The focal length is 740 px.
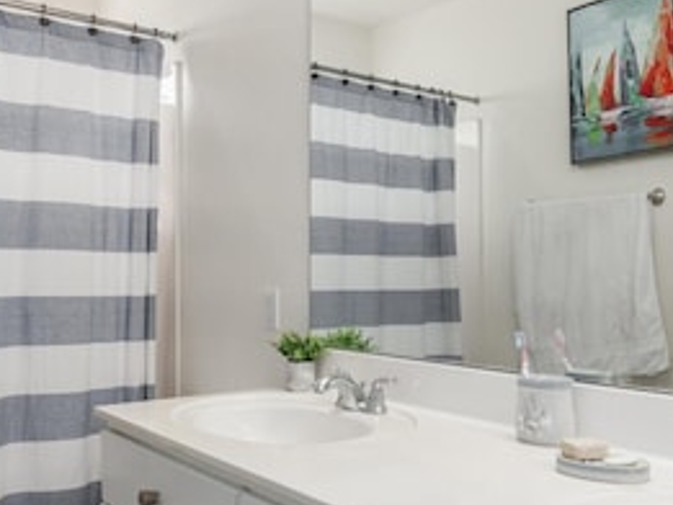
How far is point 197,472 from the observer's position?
1.31 meters

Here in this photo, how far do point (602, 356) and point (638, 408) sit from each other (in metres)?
0.12

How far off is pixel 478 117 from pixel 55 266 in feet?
4.74

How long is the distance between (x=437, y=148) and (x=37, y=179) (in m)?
1.32

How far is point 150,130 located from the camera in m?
2.50

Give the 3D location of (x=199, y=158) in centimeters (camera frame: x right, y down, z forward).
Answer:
(-44, -31, 247)

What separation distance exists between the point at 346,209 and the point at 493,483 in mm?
968

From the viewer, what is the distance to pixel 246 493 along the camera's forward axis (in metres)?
1.17

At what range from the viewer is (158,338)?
2.61 m

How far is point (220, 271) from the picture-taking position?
2.34 m

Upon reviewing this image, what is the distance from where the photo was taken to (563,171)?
1.37 meters

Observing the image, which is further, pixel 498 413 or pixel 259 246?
pixel 259 246

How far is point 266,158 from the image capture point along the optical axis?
212 cm

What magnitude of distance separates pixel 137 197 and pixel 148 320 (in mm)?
407

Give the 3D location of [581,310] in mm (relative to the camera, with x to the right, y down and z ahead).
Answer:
(455, 108, 1341)

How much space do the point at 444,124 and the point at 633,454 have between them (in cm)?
78

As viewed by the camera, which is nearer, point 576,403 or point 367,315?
point 576,403

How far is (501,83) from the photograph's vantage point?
1.49 meters

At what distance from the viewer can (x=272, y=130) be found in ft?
6.89

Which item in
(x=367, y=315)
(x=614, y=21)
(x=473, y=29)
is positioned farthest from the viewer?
(x=367, y=315)

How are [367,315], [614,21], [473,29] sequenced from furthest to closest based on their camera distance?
[367,315]
[473,29]
[614,21]

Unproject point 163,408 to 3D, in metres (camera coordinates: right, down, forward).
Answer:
(-0.38, 0.35, 1.68)
